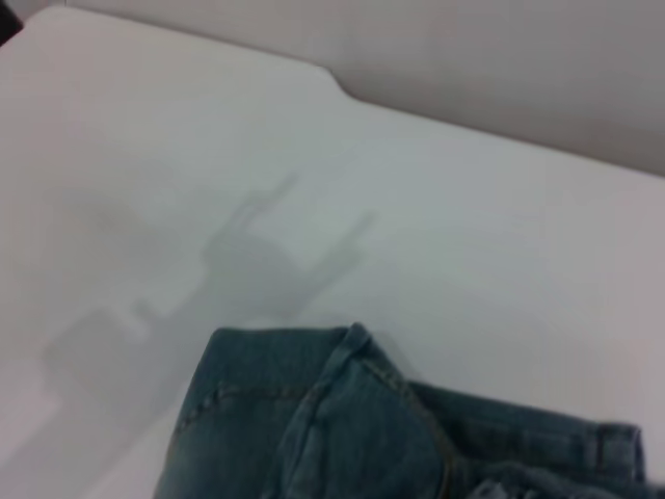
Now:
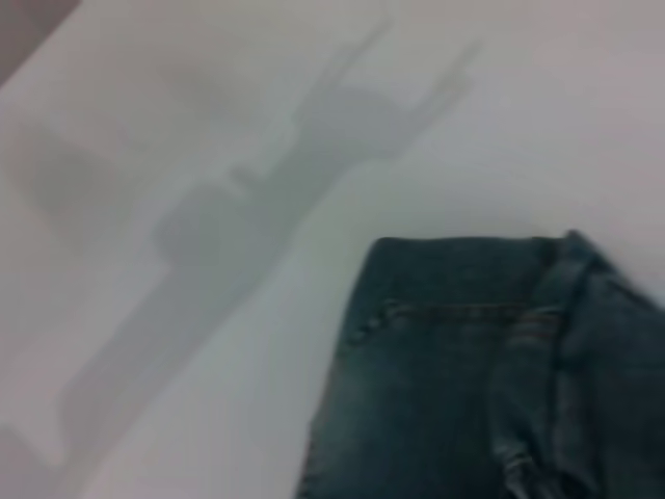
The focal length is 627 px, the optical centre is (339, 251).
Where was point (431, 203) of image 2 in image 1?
[262, 298]
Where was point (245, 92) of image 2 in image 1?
[111, 193]
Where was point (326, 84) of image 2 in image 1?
[183, 192]
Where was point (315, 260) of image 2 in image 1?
[165, 347]
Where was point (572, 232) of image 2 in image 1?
[355, 324]
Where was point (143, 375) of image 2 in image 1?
[7, 454]
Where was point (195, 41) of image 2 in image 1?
[67, 142]
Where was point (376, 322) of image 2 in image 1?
[209, 402]
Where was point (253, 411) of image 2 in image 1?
[104, 481]
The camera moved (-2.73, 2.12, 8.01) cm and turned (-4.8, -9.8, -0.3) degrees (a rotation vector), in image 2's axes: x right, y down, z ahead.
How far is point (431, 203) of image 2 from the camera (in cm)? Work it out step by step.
Same point in image 1: (262, 298)
Lens distortion: small
With the camera's turn undone = (262, 298) rotated by (4.8, 9.8, 0.3) degrees = (370, 245)
Disparity in x = 370 - 431 = -61 px
Pixels from centre = 370 - 339 = 31 px
Depth = (focal length × move right - pixels from centre × move ahead) / disparity = (627 × (-2.73) - 31 × 8.01) / (-61) = (-1711.71 - 248.31) / (-61) = -1960.02 / (-61) = 32.1 cm
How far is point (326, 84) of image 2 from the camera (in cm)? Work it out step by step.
Same point in image 1: (183, 192)
Lens distortion: small
With the camera's turn undone = (183, 192) rotated by (4.8, 9.8, 0.3) degrees = (293, 140)
Disparity in y = 140 - 84 = 56 px
Pixels from centre = 140 - 251 = -111 px
Depth = (focal length × move down - pixels from centre × move ahead) / disparity = (627 × 2.12 - (-111) × 8.01) / 56 = (1329.24 - (-889.11)) / 56 = 2218.35 / 56 = 39.6 cm
